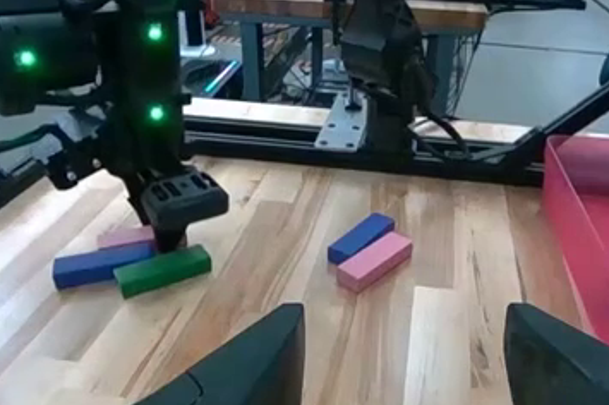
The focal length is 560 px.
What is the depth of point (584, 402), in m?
0.08
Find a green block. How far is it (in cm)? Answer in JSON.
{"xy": [165, 270], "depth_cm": 44.7}
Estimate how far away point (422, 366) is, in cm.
38.8
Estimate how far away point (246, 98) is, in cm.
177.9
